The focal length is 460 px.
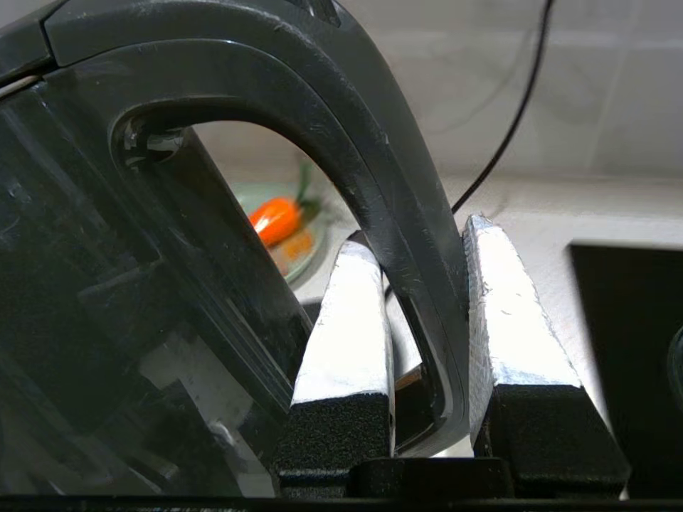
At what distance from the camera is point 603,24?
423 millimetres

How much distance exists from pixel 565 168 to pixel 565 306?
0.180 metres

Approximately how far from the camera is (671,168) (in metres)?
0.510

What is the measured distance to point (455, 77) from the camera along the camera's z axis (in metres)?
0.475

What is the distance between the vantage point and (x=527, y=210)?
0.551 m

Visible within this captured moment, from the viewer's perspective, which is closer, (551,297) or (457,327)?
(457,327)

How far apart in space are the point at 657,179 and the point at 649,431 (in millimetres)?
319

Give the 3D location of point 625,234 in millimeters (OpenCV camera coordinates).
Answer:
(330, -25, 512)

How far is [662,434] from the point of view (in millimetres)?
345

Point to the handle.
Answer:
(380, 163)

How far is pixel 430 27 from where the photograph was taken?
448 millimetres

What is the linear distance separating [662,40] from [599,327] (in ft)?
0.932

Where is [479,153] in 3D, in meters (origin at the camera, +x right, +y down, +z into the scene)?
(0.163, -0.121, 0.536)

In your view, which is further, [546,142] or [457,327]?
[546,142]

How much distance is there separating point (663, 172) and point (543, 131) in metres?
0.157

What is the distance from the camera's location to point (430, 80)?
0.484 meters

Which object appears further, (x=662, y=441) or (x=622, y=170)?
(x=622, y=170)

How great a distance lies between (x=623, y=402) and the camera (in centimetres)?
36.7
